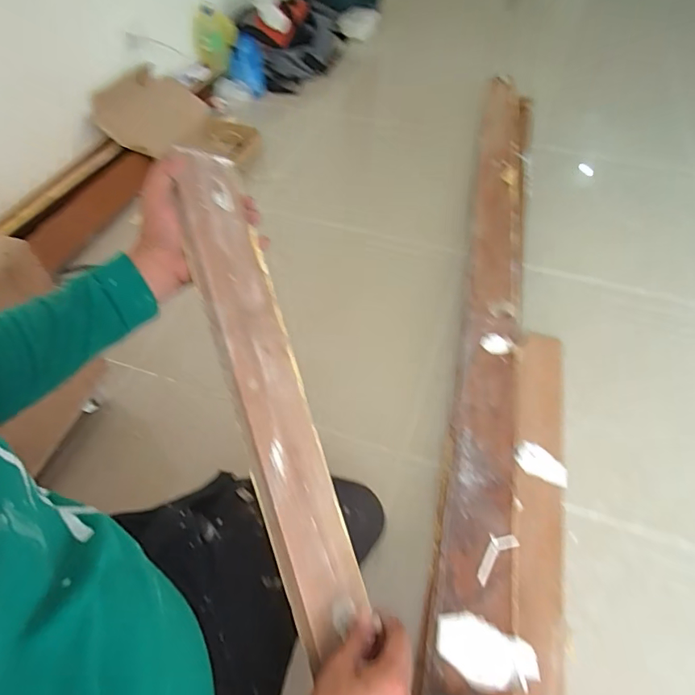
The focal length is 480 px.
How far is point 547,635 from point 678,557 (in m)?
0.285

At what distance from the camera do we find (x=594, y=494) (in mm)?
877

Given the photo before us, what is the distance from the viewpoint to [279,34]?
187.4 cm

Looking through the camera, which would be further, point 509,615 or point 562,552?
point 562,552

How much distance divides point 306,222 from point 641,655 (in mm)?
1146

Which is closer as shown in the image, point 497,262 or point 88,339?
point 88,339

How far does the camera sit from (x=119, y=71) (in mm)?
1460

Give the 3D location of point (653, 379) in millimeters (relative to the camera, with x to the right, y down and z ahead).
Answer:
(637, 65, 1021)

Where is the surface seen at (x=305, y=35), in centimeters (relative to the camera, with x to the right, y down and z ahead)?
(-17.7, -130.5, 194.8)

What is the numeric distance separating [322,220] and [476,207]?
0.435 metres

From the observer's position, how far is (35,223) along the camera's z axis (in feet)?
3.982

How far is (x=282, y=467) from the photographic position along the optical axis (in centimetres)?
51.2

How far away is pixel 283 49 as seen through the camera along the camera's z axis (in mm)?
1931

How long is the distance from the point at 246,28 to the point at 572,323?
1748 millimetres

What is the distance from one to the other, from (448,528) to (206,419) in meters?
0.533

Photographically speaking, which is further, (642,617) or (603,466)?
(603,466)

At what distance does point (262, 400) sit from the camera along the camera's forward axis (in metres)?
0.510

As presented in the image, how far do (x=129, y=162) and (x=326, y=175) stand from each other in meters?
0.643

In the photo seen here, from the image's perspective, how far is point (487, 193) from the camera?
133.6cm

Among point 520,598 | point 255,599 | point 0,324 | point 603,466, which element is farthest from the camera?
point 603,466

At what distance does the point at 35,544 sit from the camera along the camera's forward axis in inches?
9.97

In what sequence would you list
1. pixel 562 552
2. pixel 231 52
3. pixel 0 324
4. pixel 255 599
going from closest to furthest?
1. pixel 0 324
2. pixel 255 599
3. pixel 562 552
4. pixel 231 52

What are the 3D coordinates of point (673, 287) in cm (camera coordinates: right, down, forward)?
(81.3, -15.1, 121.4)
